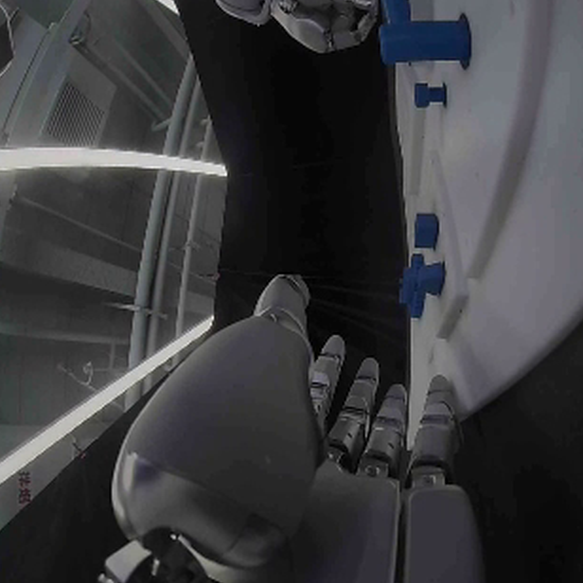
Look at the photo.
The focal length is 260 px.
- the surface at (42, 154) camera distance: 87.6 cm
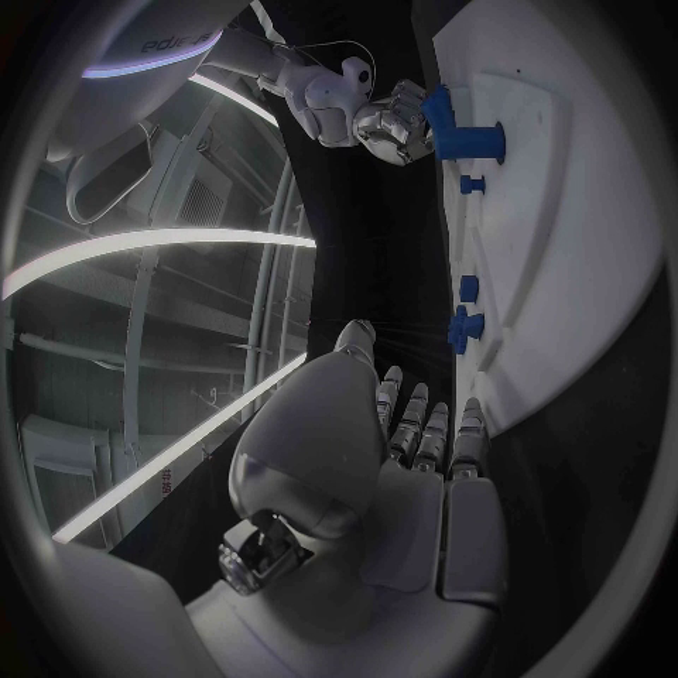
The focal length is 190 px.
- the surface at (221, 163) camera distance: 173.9 cm
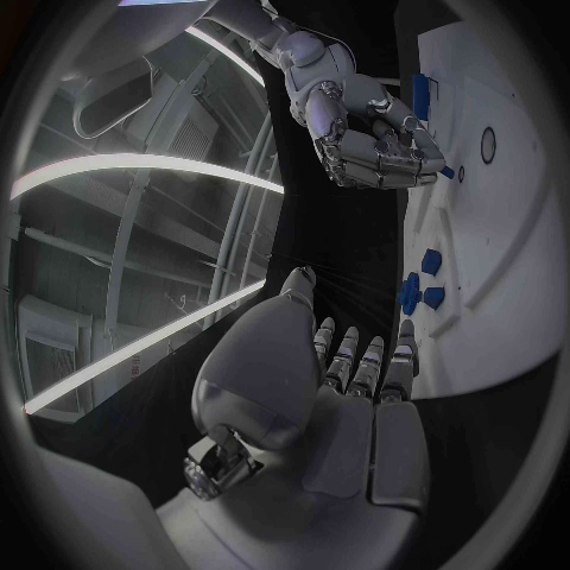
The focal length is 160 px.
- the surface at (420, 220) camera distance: 18.9 cm
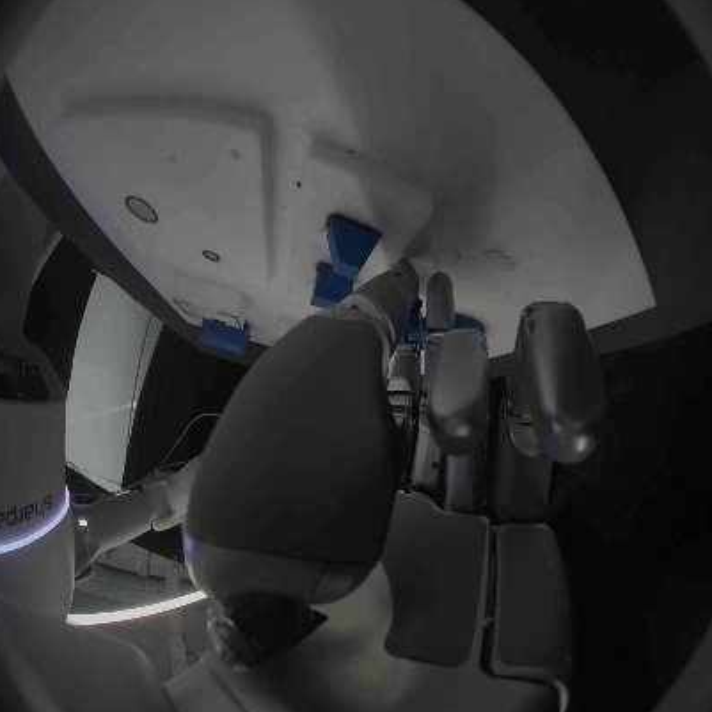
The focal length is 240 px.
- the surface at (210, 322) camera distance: 25.7 cm
